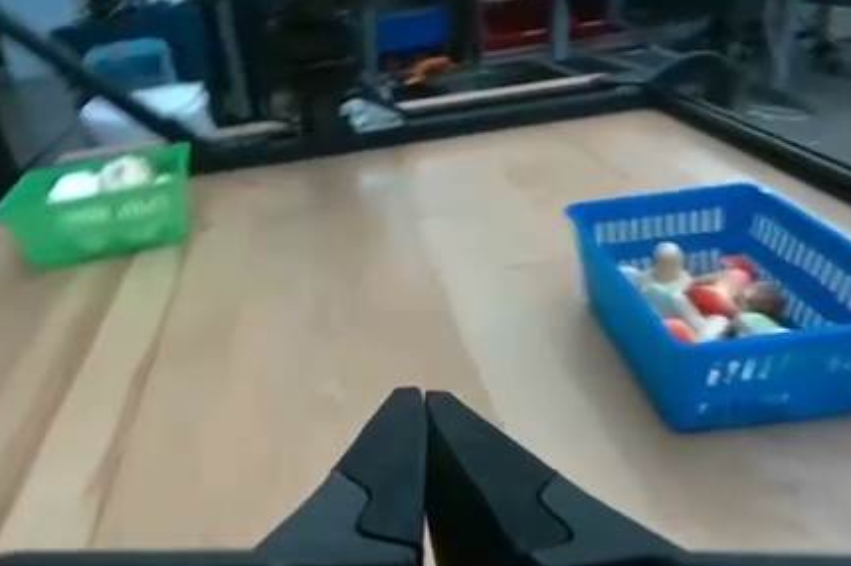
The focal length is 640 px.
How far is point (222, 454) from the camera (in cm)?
31.4
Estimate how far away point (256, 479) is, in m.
0.297
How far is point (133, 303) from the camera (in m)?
0.463
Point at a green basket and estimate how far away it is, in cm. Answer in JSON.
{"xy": [117, 222], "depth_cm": 52.3}
